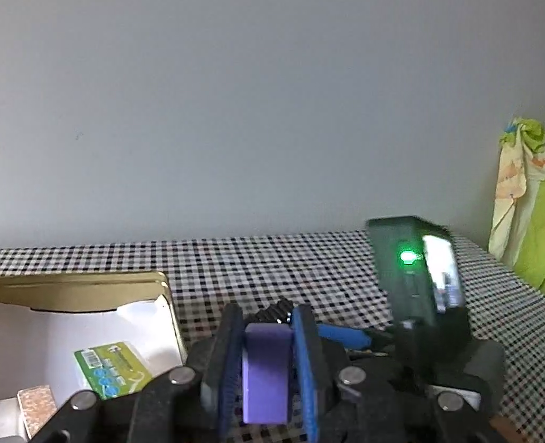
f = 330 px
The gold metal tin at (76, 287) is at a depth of 25 cm.
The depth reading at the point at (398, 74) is 44 cm.
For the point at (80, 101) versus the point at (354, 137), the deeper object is the point at (354, 137).
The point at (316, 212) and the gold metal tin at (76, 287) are 36 cm apart.
